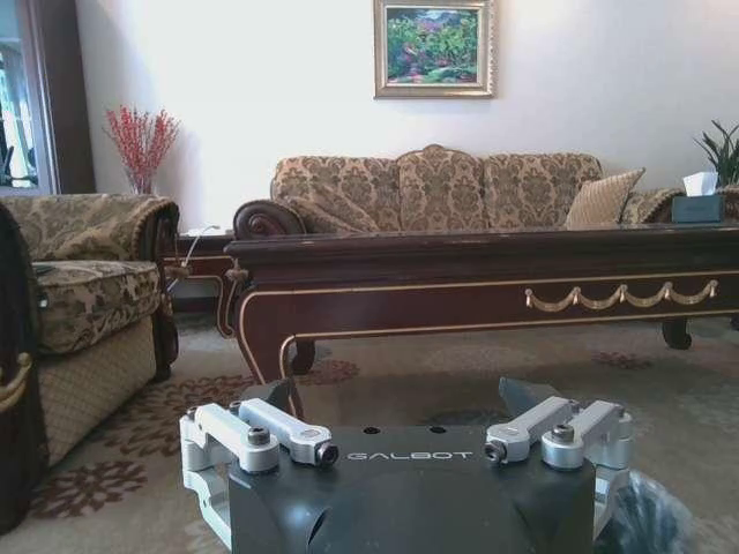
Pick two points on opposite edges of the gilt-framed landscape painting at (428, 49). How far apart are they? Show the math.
True span ~ 80.7 cm
Opposite edges: (374, 49), (495, 49)
Span in the image = 495 - 374 = 121 px
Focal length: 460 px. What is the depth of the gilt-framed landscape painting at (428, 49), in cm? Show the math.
Depth = focal length * true span / span in the image = 460 * 80.7 / 121 = 306.8 cm
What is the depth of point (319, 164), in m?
2.73
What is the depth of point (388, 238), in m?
0.92
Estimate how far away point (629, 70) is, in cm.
311.4
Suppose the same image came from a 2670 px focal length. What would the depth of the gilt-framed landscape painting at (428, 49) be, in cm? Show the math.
Depth = focal length * true span / span in the image = 2670 * 80.7 / 121 = 1780.7 cm
